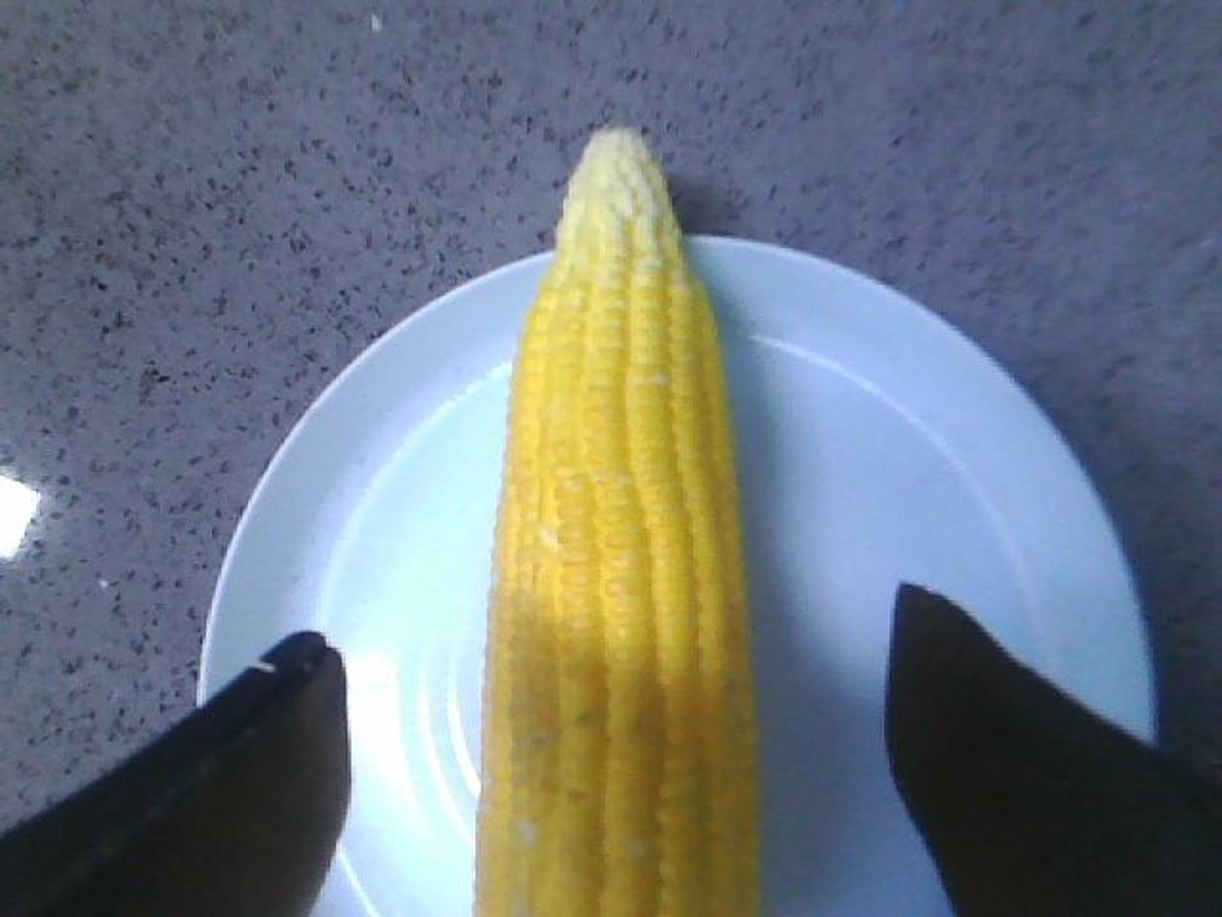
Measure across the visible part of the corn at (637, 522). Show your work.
Actual size ≈ 4.4 cm
Opposite edges: (499, 522), (739, 522)
Size in the image = 739 - 499 = 240 px
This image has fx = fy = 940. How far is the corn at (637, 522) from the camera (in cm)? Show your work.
Distance = focal length · actual size / size in the image = 940 · 4.4 / 240 = 17.2 cm
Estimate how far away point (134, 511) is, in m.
0.233
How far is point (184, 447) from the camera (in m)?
0.234
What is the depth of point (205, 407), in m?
0.236
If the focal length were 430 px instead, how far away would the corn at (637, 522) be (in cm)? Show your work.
Distance = focal length · actual size / size in the image = 430 · 4.4 / 240 = 7.9 cm
